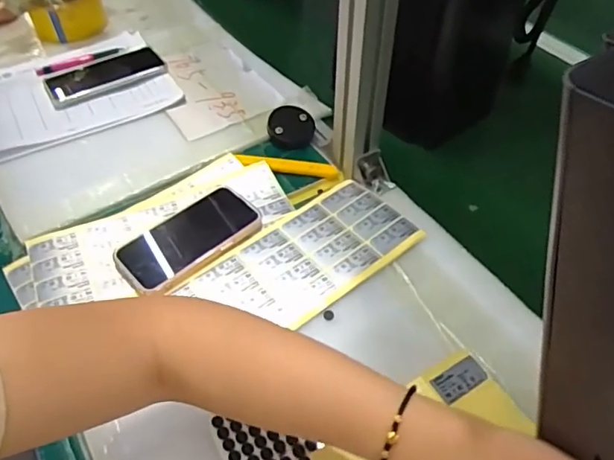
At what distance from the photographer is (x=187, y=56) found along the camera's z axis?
80.4 cm

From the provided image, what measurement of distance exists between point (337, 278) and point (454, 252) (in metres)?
0.124

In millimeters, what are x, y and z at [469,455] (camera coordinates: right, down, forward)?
(92, 127, 302)

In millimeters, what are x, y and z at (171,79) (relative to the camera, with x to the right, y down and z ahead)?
(-194, -215, 762)

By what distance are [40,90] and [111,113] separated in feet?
0.416

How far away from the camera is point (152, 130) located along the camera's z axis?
696mm

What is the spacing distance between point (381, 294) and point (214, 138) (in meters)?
0.304

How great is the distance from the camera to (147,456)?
0.428m

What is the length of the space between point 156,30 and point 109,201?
38.4 cm

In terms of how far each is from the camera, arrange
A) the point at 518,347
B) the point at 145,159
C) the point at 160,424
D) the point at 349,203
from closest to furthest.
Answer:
the point at 160,424 → the point at 518,347 → the point at 349,203 → the point at 145,159

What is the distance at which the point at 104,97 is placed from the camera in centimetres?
74.1

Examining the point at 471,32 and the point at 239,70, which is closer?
the point at 471,32

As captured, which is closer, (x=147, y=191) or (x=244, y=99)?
(x=147, y=191)

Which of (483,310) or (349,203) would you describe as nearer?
(483,310)

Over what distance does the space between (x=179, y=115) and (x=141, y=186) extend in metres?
0.132

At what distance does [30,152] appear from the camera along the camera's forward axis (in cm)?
66.0

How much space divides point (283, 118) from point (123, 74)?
268 millimetres

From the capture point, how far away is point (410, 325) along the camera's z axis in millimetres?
492

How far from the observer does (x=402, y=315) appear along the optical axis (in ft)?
1.641

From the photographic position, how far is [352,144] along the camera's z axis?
24.69 inches

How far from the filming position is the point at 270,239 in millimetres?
568

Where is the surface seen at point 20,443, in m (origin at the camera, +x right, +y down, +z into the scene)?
(-0.161, 0.120, 0.300)

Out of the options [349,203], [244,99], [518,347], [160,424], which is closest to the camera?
[160,424]
